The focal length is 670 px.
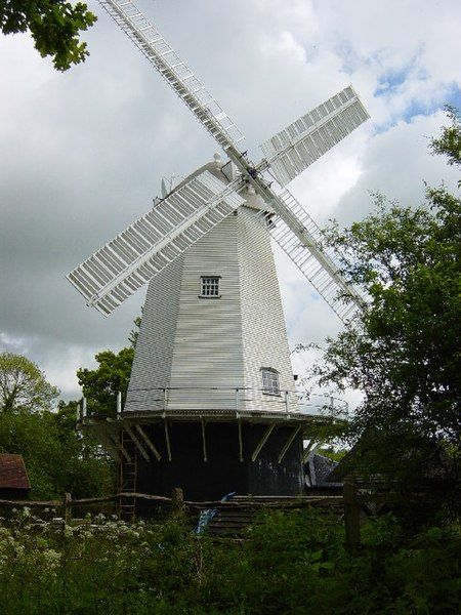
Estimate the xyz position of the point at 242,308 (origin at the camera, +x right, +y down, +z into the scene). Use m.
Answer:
(0.32, 0.01, 18.34)

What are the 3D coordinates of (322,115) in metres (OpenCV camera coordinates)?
(3.06, -6.40, 22.50)

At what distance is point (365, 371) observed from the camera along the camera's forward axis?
393 inches

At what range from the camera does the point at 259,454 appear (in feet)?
56.6

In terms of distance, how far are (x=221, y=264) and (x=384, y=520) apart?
12.2 m

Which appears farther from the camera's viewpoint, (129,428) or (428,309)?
(129,428)

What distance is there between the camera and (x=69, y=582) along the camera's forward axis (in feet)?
23.1

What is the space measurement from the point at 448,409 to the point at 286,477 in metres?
12.1

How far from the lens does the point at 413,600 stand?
18.9 feet

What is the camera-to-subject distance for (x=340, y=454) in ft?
144

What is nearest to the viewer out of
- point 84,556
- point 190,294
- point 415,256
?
point 84,556

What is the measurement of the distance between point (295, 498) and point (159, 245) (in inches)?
365

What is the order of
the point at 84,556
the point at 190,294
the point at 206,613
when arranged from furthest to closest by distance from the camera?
1. the point at 190,294
2. the point at 84,556
3. the point at 206,613

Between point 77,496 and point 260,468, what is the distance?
2147 cm

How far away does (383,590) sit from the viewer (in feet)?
20.4

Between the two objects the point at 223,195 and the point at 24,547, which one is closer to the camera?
the point at 24,547

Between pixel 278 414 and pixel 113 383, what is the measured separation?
20.4 meters

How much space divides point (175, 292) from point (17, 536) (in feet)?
36.8

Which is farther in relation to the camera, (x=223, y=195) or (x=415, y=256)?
(x=223, y=195)

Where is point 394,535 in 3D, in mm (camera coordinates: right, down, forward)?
(1712, 2374, 7027)

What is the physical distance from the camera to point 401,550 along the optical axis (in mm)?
6445

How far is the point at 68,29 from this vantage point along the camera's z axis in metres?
5.85

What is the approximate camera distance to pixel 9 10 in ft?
18.6
